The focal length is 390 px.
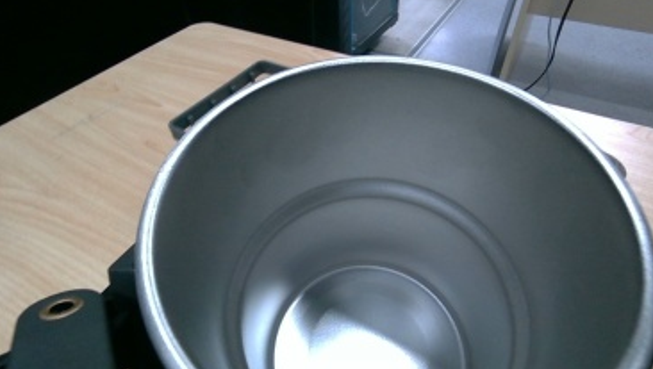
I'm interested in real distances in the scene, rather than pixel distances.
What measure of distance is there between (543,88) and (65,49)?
168.9cm

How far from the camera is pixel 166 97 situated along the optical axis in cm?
44.6

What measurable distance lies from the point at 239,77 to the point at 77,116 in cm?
26.7

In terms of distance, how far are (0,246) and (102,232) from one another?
0.248ft

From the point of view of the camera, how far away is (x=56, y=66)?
865 millimetres

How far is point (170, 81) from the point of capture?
1.548 feet

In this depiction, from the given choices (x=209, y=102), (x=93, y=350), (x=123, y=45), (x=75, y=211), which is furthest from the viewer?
(x=123, y=45)

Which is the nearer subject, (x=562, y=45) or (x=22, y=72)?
(x=22, y=72)

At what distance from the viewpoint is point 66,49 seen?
871 millimetres

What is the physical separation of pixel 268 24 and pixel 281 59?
3.020 ft

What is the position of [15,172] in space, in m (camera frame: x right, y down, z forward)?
(-0.289, -0.012, 0.368)

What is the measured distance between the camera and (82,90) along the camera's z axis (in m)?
0.468

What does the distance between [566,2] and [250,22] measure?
107.2cm

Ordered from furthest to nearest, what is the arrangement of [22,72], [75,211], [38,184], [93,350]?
[22,72] → [38,184] → [75,211] → [93,350]

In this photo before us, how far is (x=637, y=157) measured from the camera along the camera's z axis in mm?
341

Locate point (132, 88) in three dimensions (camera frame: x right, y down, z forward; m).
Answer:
(-0.228, -0.114, 0.465)

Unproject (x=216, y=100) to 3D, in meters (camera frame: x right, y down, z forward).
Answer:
(-0.070, -0.053, 0.250)

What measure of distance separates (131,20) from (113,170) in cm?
78.2

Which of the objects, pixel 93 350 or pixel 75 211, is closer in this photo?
pixel 93 350

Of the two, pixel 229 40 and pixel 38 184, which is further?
pixel 229 40

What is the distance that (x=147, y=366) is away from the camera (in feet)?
0.239

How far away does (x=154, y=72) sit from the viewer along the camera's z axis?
1.608 feet

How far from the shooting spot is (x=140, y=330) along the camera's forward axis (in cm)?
7.1
